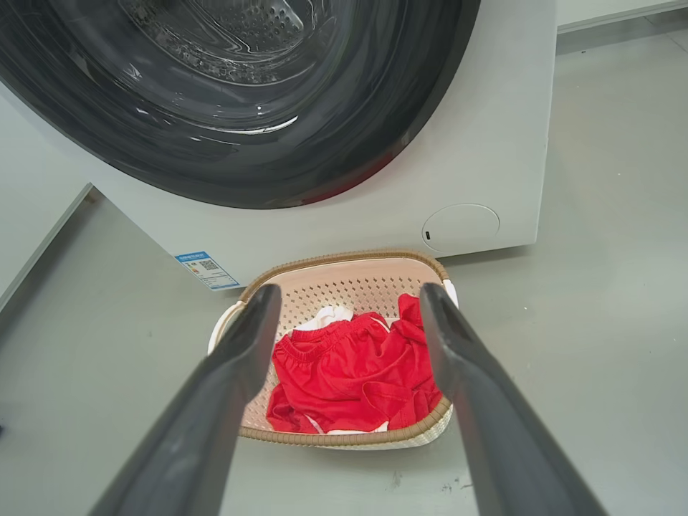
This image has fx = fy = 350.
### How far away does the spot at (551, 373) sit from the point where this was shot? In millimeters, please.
426 millimeters

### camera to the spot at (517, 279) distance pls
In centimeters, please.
53.1 centimeters

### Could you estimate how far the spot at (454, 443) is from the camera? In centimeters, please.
41.6 centimeters

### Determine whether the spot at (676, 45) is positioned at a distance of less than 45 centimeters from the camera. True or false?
false

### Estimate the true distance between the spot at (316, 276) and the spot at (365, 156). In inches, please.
7.3 inches

